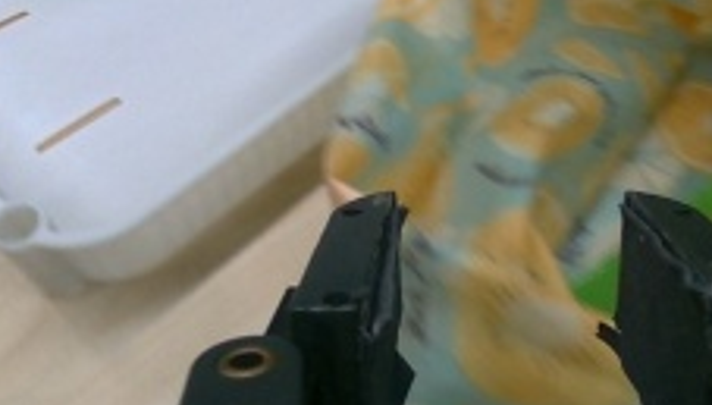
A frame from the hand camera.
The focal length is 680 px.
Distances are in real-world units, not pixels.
**How far is pixel 23,17 away from pixel 233,211?**
132 mm

**Next: pixel 509,120 or pixel 51,70, which is closer to the camera?**
pixel 509,120

**Pixel 327,54 from pixel 51,70, distance?**
109 mm

